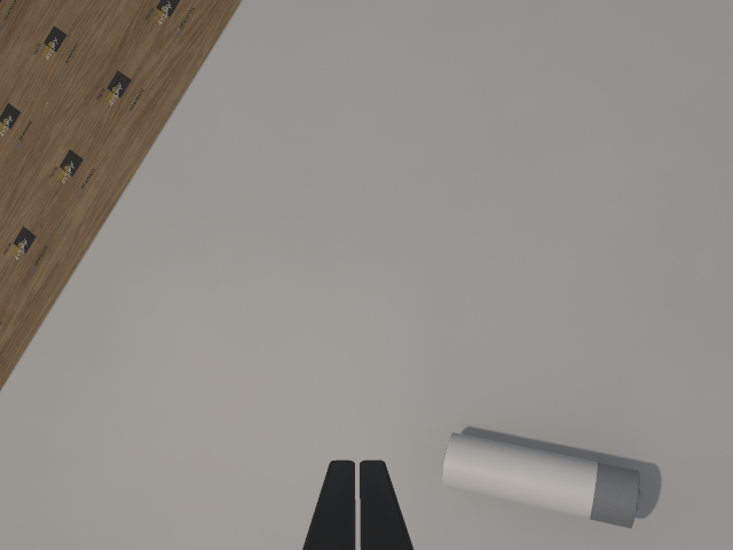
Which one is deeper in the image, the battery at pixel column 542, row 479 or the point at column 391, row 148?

point at column 391, row 148

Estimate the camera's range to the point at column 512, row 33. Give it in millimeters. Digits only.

321

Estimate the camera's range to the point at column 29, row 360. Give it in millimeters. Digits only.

375

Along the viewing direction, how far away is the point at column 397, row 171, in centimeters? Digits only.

33.1

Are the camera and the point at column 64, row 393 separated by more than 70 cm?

no

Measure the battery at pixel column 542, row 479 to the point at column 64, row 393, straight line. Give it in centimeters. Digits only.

22.2

